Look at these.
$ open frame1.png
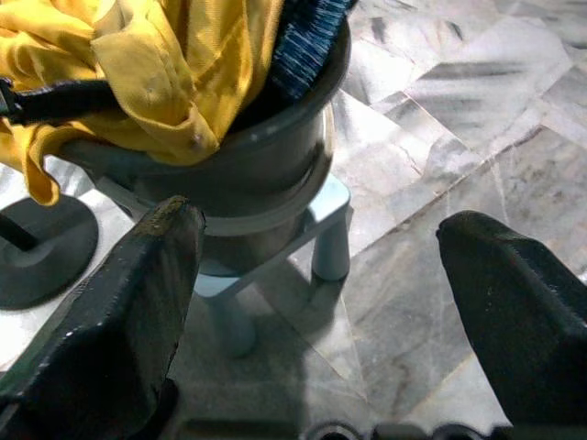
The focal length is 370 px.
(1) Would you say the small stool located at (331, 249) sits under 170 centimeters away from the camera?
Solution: Yep
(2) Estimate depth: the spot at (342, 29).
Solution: 30.1 centimeters
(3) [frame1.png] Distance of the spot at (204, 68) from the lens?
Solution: 24.2 centimeters
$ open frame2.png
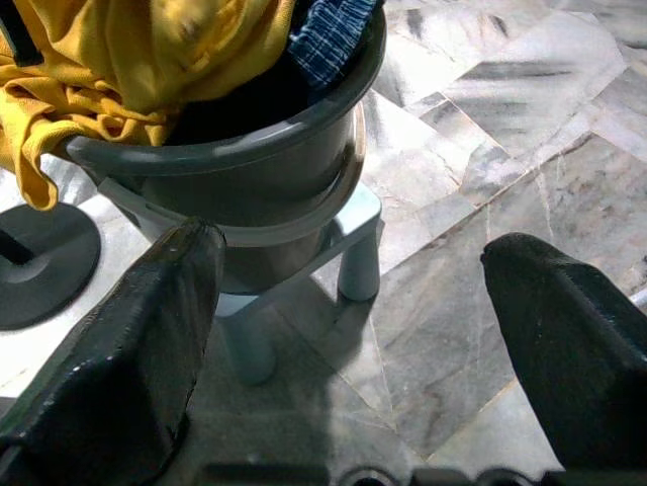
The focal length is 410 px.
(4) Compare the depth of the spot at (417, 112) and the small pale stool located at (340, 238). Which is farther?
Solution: The spot at (417, 112)
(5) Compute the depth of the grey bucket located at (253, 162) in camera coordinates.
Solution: 25.9 centimeters
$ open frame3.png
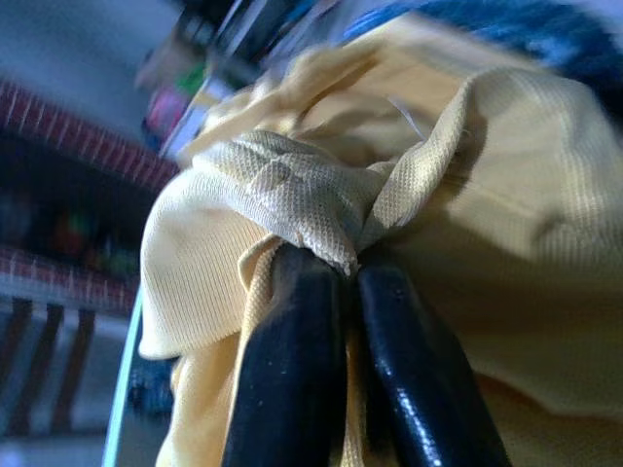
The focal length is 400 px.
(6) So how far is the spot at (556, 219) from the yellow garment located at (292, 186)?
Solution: 6.0 centimeters
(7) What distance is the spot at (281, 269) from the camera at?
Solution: 7.7 centimeters
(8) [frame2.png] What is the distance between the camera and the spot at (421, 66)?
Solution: 107.0 centimeters
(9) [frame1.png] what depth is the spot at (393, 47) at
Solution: 112.1 centimeters
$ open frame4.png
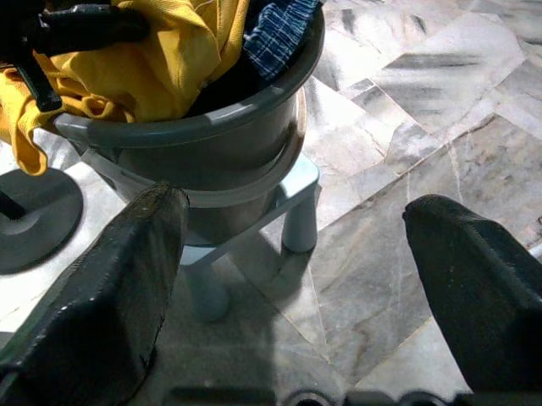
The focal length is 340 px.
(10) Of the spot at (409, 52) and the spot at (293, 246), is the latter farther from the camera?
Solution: Nope
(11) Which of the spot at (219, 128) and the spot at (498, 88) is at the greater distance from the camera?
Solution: The spot at (498, 88)
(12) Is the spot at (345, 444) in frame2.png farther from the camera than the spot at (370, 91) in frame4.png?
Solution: Nope
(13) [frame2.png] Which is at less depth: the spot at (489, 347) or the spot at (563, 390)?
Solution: The spot at (563, 390)
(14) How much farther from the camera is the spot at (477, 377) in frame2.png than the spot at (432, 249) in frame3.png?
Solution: 60.2 centimeters
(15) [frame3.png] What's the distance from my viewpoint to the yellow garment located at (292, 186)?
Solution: 8.5 centimeters
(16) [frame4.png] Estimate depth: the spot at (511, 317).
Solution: 6.0 centimeters
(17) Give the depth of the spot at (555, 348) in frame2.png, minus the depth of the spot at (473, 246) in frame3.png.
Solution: -2.1 centimeters
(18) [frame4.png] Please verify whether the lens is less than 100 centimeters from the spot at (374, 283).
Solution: Yep
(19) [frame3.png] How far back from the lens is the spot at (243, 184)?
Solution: 8.9 centimeters
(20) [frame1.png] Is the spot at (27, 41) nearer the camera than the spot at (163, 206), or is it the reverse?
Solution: The spot at (163, 206)
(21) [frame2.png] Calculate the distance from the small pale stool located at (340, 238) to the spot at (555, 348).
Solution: 47.7 centimeters
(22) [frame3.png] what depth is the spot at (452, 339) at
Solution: 6.5 centimeters
